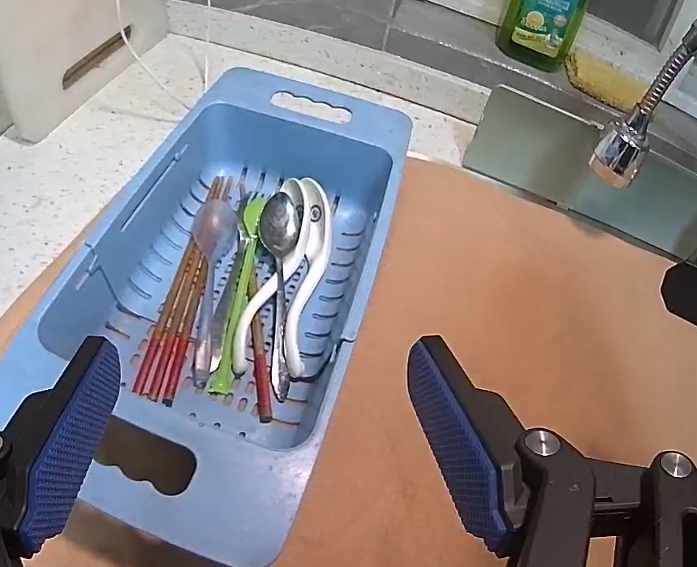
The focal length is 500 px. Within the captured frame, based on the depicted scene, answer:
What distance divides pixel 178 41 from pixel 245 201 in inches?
12.43

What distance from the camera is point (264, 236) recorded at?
1.247 feet

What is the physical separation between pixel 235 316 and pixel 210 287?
33mm

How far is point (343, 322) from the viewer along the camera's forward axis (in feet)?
0.981

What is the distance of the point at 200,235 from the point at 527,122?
341 millimetres

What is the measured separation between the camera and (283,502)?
22.9 cm

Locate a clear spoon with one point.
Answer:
(215, 232)

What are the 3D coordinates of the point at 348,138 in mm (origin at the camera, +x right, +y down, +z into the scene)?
(2, -118, 396)

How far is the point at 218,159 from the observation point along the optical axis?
432 mm

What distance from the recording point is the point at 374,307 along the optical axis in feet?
1.227

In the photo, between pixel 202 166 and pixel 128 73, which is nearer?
pixel 202 166

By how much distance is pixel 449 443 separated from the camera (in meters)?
0.095

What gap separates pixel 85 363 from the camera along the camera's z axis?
9.4 centimetres

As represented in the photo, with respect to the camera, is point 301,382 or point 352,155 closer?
point 301,382

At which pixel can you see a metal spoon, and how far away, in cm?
[278, 224], 37.9 cm

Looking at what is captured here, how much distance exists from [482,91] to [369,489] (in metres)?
0.458

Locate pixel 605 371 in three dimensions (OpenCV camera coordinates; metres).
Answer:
(0.214, 0.078, 0.371)

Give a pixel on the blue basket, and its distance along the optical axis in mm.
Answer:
[225, 290], 368 mm

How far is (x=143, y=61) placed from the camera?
1.744 feet

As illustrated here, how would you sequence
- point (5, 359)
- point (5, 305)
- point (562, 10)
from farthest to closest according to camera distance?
1. point (562, 10)
2. point (5, 305)
3. point (5, 359)
